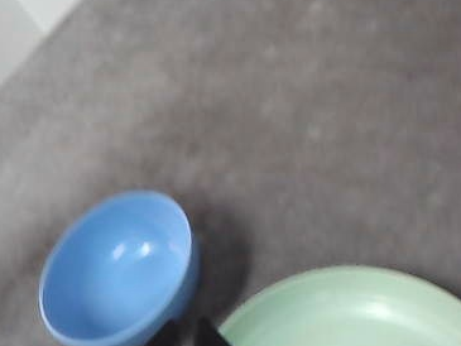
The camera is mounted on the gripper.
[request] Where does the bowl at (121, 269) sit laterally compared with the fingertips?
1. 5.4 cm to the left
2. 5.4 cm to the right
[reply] 1
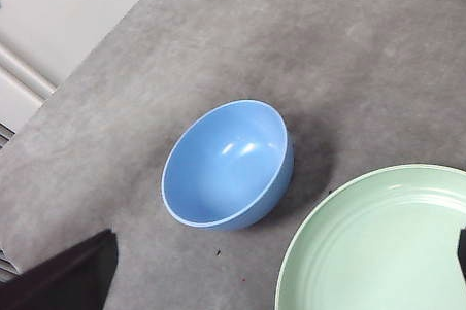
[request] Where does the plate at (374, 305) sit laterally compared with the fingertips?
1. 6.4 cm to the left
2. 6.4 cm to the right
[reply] 2
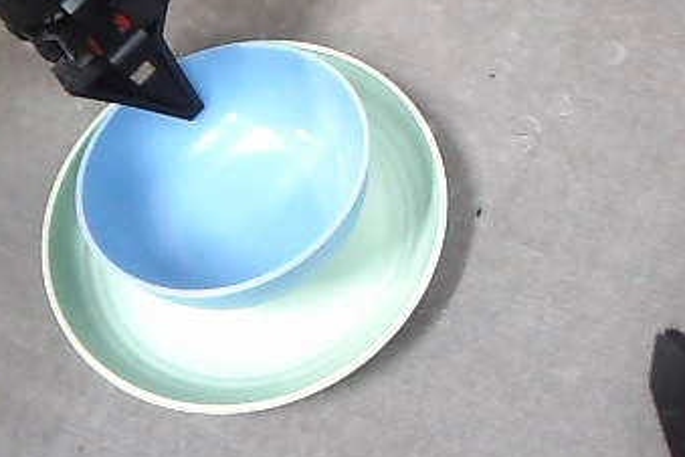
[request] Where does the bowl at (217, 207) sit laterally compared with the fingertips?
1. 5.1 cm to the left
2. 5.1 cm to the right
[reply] 1
